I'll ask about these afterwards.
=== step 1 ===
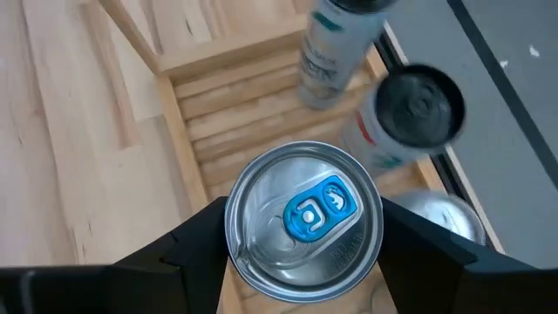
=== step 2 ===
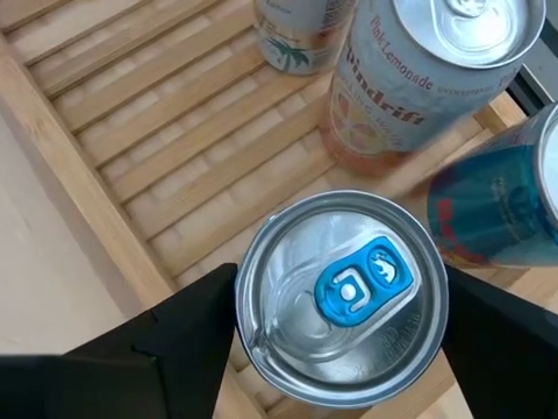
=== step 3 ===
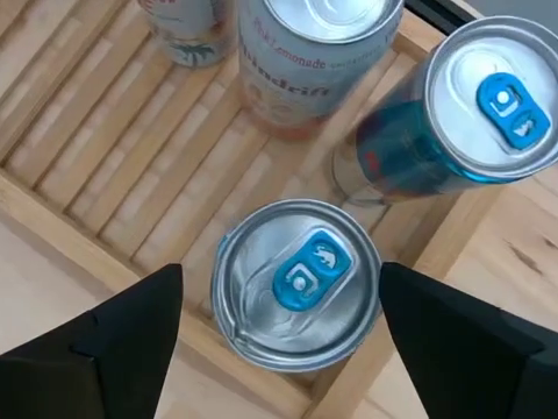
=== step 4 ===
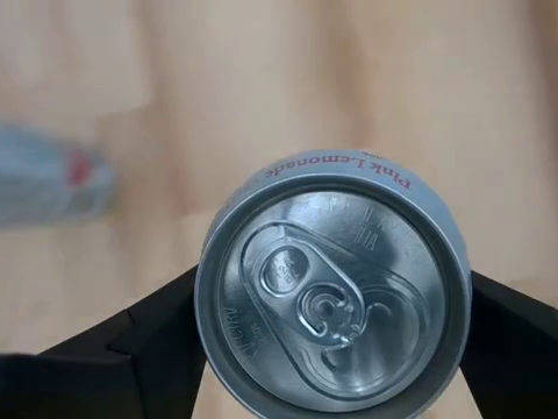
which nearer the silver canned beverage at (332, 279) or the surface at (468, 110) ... The silver canned beverage at (332, 279)
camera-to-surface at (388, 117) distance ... 24.5cm
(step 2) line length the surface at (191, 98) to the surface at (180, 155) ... 3.8cm
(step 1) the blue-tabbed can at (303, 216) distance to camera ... 8.8cm
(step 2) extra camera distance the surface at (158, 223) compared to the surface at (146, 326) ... 15.7cm
